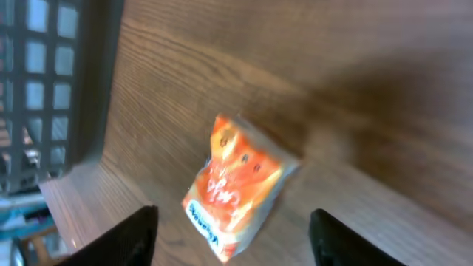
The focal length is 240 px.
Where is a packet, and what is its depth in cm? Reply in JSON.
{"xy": [236, 185], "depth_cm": 13.2}
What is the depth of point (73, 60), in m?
0.242
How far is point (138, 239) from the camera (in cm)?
7.7
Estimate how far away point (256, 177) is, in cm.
12.5
